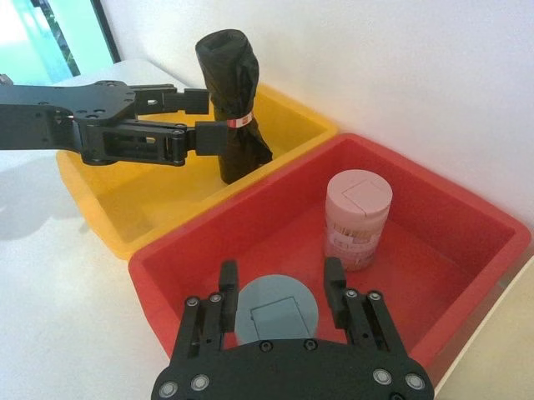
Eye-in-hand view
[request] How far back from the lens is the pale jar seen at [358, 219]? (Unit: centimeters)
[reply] Around 24.0 centimeters
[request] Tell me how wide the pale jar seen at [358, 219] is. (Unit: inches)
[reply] Around 1.8 inches
